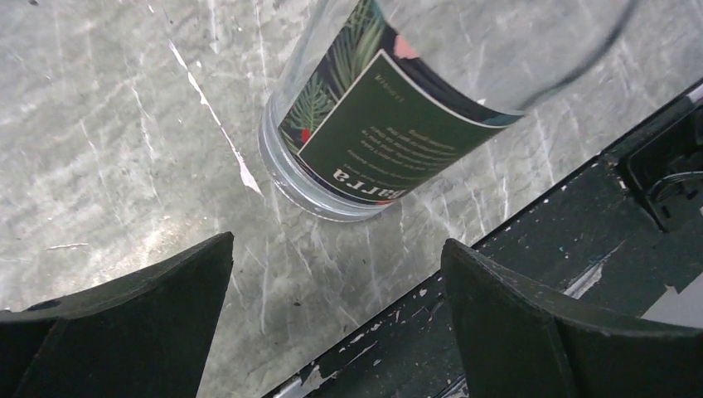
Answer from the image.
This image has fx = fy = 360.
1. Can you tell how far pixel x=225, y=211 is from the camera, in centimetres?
21.4 cm
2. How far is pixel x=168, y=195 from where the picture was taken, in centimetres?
20.8 cm
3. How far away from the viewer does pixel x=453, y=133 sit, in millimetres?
126 mm
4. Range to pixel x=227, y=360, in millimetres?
202 mm
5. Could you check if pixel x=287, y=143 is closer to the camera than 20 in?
yes
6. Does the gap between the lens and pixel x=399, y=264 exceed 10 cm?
yes
